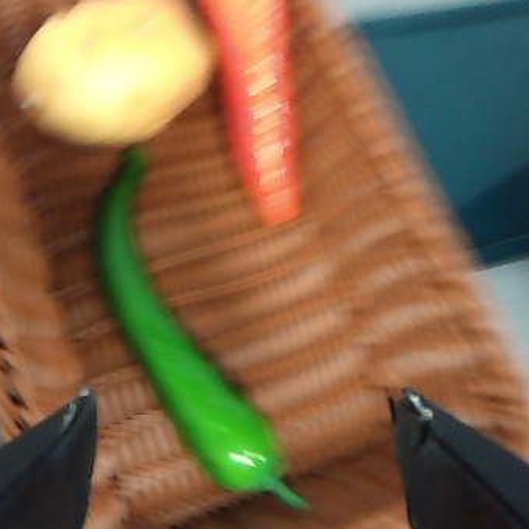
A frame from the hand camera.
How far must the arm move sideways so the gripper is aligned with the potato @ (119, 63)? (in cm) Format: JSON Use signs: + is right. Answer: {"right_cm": -5.4}
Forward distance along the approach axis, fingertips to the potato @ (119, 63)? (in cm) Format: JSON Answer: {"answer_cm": 19.7}
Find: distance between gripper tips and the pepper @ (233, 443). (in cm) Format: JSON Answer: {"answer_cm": 14.5}
